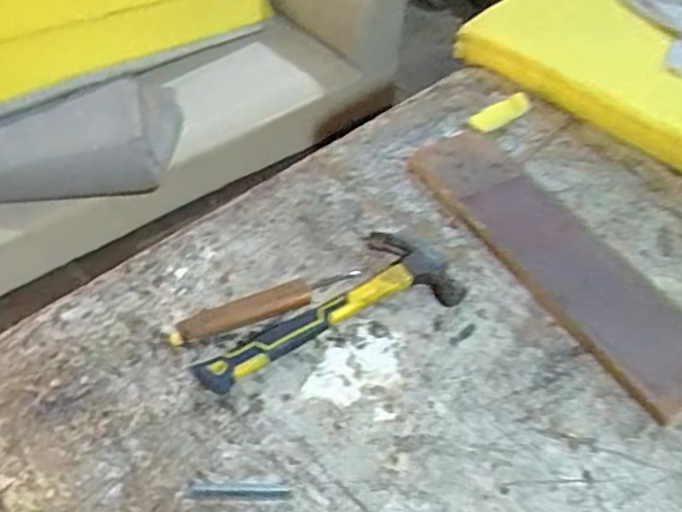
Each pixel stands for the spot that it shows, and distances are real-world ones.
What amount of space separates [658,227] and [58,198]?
1314 millimetres

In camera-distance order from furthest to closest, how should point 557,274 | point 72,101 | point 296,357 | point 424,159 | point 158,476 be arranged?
point 72,101, point 424,159, point 557,274, point 296,357, point 158,476

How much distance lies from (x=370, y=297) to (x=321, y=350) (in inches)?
3.12

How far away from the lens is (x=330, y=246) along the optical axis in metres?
0.730

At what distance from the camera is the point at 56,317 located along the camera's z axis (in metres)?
0.650

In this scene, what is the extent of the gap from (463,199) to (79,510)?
0.516m

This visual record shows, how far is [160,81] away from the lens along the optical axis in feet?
6.058

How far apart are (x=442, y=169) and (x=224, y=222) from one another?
0.911 feet

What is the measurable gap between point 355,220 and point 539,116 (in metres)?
0.320

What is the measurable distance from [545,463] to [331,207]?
0.369 metres

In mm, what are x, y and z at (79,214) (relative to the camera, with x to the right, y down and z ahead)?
(-628, -99, 1544)

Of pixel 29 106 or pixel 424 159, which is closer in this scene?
pixel 424 159

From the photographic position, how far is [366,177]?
809 millimetres

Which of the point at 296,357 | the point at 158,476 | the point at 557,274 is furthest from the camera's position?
the point at 557,274

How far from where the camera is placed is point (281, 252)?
0.721m

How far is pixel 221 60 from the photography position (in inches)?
75.42

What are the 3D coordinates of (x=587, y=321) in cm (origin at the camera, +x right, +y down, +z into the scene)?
(25.6, 6.8, 66.8)

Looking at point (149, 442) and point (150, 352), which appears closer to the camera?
point (149, 442)

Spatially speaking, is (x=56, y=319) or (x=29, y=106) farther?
(x=29, y=106)

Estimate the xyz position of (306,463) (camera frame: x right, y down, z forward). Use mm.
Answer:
(-30, 182, 563)

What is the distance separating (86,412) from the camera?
58.4cm

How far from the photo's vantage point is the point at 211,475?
1.814 ft

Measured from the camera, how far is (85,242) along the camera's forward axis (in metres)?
1.552
